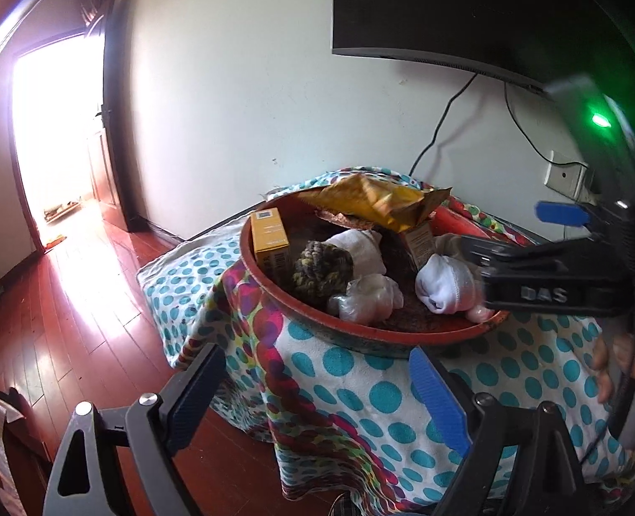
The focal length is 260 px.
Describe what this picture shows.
A gripper reaches toward a round red tray of assorted items, including a small yellow box and white bundles, on a table covered with a dotted cloth in a room with a reddish wooden floor.
As seen in the photo, which lies farther from the camera: the dotted cloth at pixel 362,385 or the green-brown yarn ball at pixel 323,268?
The green-brown yarn ball.
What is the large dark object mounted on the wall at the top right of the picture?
A flat-screen TV
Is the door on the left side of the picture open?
Yes, the door is open and bright light is coming in.
Depth check: which is nearer the camera, the surface at 538,287 or the surface at 503,400?
The surface at 538,287.
quick check: the yellow box at pixel 270,243 or the round red tray at pixel 278,301 closer to cam?
The round red tray.
